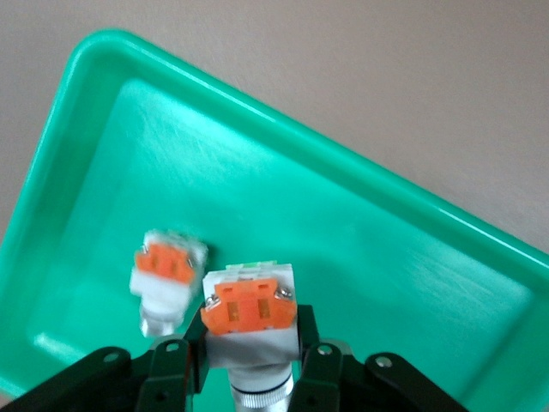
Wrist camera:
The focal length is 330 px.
sensor-to-white-grey button @ (254, 348) distance = 5.0 inches
the tray floor @ (360, 231) observed depth = 8.4 inches
the white-grey button @ (254, 348) distance from the tray floor @ (360, 231) = 4.4 inches
front-most of pixel (329, 90), pixel (34, 361) = pixel (329, 90)
pixel (459, 136) depth = 7.8 inches
pixel (421, 183) depth from viewpoint = 8.0 inches
sensor-to-pixel (319, 91) distance = 7.9 inches
lens-to-pixel (479, 129) distance = 7.7 inches
